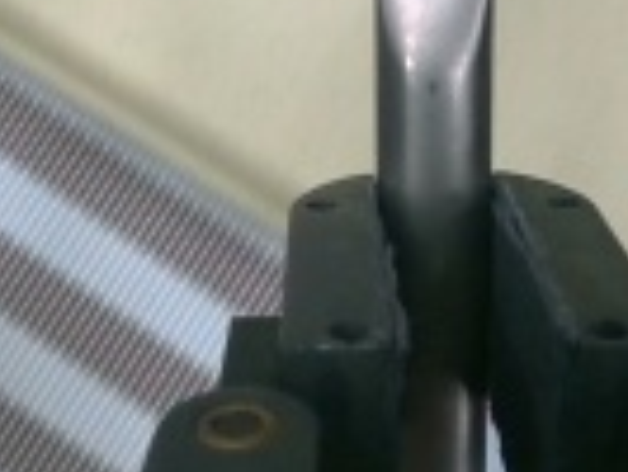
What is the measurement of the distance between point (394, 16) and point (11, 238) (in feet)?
0.351

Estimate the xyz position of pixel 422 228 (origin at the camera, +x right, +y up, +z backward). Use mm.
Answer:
(11, 1, -99)

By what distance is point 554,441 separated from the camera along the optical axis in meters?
0.077

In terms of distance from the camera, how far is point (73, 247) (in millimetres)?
183

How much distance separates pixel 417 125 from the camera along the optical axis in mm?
98

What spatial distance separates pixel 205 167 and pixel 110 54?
2.7 centimetres

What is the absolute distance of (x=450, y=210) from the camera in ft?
0.324

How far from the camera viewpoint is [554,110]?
18.4cm

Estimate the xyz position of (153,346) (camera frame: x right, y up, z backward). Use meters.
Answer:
(-0.028, -0.019, -0.181)

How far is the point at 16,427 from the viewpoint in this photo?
0.180m

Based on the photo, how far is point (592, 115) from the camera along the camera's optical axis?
0.602ft

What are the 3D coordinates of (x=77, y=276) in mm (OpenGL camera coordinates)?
(-41, -7, -183)

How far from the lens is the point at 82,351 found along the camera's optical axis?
18.1cm

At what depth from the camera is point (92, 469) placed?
180mm
